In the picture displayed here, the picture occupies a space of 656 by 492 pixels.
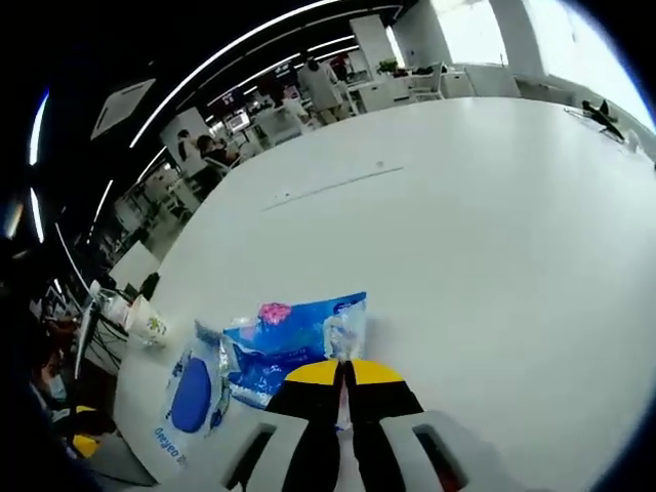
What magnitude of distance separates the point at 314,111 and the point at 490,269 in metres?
2.969

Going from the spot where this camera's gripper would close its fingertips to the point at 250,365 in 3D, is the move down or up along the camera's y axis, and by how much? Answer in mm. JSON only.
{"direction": "down", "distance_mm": 30}

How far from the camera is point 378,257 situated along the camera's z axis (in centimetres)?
23.9

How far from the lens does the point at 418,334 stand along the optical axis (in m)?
0.166

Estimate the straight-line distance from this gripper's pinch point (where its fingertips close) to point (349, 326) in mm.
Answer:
16

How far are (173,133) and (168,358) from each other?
16.432ft

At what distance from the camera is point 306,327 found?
0.480 feet

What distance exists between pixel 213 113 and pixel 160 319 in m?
3.732

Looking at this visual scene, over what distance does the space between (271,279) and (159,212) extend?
479.6cm

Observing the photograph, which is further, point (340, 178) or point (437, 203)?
point (340, 178)

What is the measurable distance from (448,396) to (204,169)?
3.449 meters

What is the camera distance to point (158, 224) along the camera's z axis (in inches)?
129.95

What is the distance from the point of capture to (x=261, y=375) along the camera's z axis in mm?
138

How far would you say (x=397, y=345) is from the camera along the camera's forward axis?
0.550ft

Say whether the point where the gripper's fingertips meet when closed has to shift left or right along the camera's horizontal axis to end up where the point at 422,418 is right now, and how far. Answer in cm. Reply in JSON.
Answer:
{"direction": "right", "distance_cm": 1.7}

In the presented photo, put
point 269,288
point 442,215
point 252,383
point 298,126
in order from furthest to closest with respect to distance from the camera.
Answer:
point 298,126 → point 269,288 → point 442,215 → point 252,383

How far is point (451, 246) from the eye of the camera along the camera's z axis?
0.212 m

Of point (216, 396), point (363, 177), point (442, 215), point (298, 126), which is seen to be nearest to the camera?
point (216, 396)

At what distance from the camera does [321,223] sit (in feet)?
1.059

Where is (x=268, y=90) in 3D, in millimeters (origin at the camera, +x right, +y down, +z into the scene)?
(-1010, -2379, 2286)

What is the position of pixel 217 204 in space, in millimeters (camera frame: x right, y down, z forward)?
(-413, -181, 641)

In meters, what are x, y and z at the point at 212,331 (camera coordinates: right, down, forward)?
(-0.145, 0.085, 0.208)

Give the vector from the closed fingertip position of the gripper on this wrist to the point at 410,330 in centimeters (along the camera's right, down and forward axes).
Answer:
(5.0, 0.8, 4.4)

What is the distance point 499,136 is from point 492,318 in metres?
0.439

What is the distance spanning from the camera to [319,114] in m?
2.342

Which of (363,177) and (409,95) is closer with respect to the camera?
(363,177)

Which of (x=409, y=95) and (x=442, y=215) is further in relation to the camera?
(x=409, y=95)
